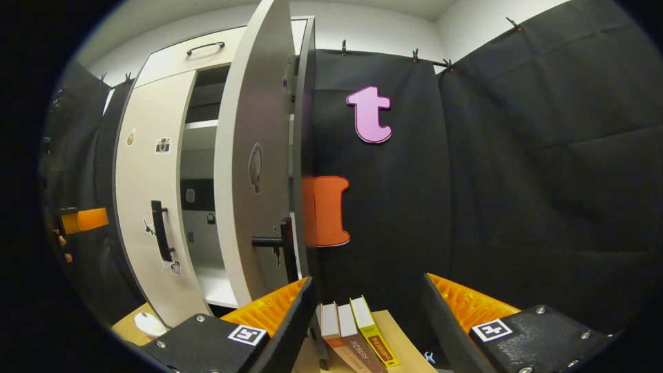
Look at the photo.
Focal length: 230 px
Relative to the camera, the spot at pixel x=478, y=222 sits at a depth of 41 cm.
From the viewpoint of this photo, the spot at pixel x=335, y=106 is 43 cm away.
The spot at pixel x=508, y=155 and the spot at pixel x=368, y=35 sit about 97 cm from each other.
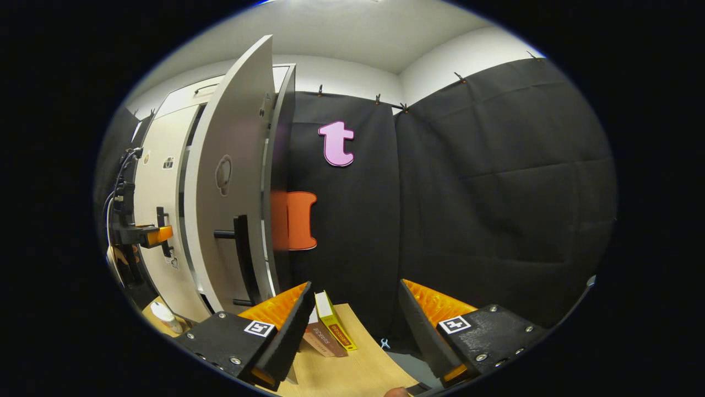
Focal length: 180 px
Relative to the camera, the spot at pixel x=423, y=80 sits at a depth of 81 cm.
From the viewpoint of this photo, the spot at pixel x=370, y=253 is 47 cm away.
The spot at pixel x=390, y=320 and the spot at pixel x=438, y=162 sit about 61 cm from each other.
